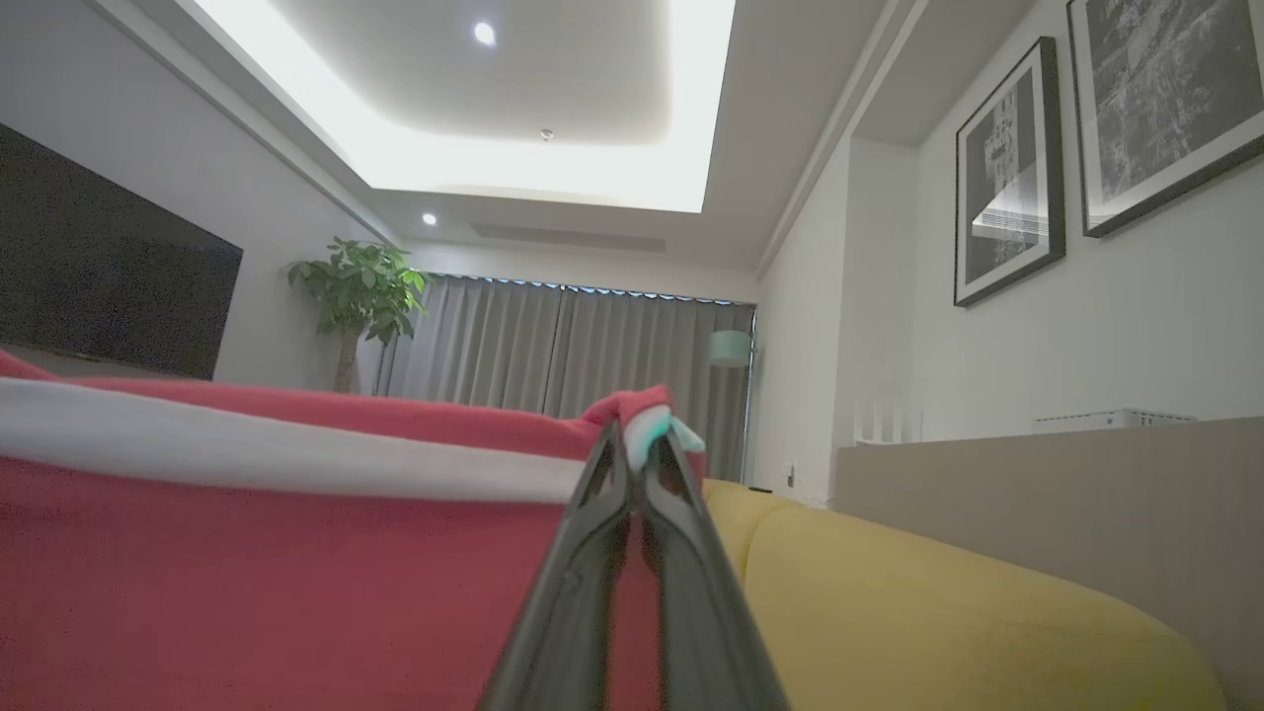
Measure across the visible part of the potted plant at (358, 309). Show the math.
Physical size ≈ 75.3 cm
Edge pixels: (318, 327), (425, 281)
Size in the image = √((425 - 318)² + (327 - 281)²) = 116 px
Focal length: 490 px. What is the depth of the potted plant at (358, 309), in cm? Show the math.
Distance = focal length × physical size / size in the image = 490 × 75.3 / 116 = 318.1 cm
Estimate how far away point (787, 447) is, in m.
2.417
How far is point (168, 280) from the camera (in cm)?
213.3
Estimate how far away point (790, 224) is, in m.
2.888
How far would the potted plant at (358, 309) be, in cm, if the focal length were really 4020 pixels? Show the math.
Distance = focal length × physical size / size in the image = 4020 × 75.3 / 116 = 2609.5 cm
